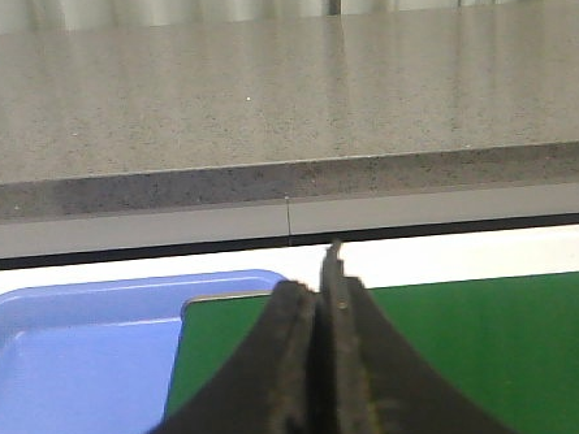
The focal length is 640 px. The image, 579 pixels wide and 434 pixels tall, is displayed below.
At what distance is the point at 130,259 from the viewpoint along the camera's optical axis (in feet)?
2.15

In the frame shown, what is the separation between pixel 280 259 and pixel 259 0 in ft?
2.19

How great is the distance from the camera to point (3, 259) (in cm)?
65.2

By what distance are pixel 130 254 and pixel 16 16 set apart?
2.361 ft

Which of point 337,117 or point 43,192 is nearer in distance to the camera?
point 43,192

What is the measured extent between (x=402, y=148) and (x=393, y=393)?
0.54 meters

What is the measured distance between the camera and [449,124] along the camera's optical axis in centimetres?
64.7

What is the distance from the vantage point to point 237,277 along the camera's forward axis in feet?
1.80

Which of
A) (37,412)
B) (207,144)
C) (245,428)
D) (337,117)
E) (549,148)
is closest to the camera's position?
(245,428)

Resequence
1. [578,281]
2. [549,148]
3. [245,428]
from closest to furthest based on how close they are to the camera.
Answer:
[245,428]
[578,281]
[549,148]

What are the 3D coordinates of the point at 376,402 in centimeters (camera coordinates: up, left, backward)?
(-2.1, -1.0, -7.5)

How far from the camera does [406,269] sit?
0.60 meters

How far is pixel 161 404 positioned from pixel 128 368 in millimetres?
51

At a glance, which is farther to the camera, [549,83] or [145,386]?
[549,83]

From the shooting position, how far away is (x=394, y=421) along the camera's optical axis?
0.07 meters

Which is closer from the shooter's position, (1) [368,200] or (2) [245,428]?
(2) [245,428]

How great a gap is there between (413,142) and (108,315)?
0.32 m

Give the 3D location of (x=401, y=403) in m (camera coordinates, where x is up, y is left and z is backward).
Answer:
(-0.022, -0.013, -0.076)

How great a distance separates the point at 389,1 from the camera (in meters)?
1.16

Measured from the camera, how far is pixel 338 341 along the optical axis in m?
0.09

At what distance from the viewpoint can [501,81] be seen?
0.75 m

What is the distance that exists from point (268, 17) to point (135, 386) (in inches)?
32.84

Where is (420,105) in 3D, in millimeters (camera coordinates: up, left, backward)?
(124, -147, -703)
